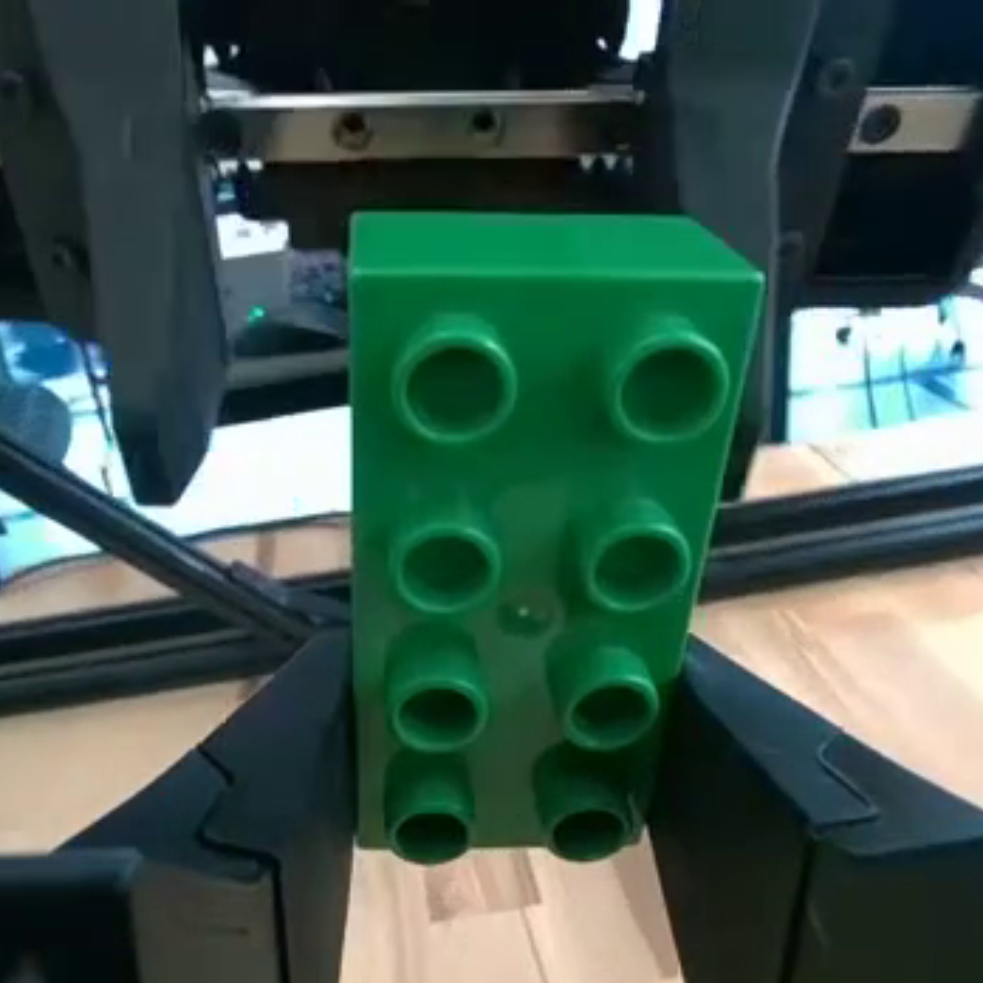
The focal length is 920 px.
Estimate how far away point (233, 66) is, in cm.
13.2
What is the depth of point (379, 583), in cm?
8.7
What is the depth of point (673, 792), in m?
0.081
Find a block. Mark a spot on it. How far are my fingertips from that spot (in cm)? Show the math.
Where the fingertips would meet: pixel (491, 666), depth ≈ 10.9 cm
Block: pixel (552, 538), depth ≈ 8.4 cm
Forward = object depth - fingertip depth = 8.4 - 10.9 = -2.5 cm
Right of the fingertips ≈ 0.3 cm
Down from the fingertips ≈ -1.6 cm
Straight-line distance = sqrt(forward^2 + right^2 + down^2) = sqrt((-2.5)^2 + 0.3^2 + (-1.6)^2) = 3.0 cm
